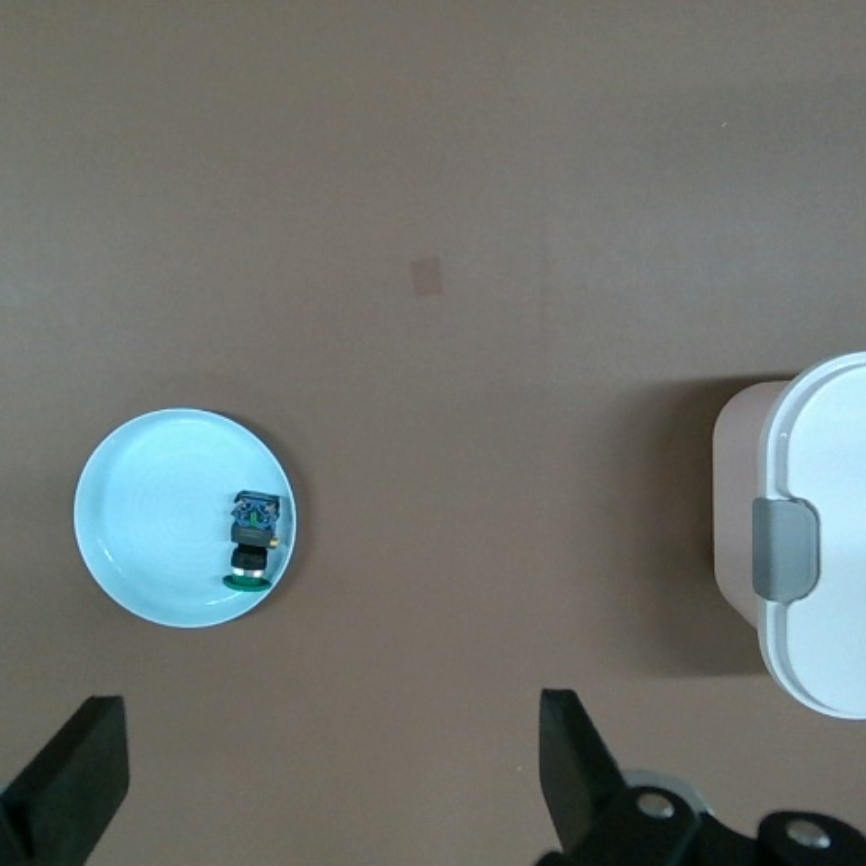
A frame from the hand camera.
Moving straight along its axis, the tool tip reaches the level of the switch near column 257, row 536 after 0.397 m.
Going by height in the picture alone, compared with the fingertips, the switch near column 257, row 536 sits higher.
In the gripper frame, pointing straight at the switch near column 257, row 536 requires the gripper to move down.
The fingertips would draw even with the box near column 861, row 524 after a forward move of 0.263 m.
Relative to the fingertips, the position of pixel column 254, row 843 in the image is lower.
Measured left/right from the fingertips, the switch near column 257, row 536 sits 0.090 m left.
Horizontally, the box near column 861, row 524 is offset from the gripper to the right.
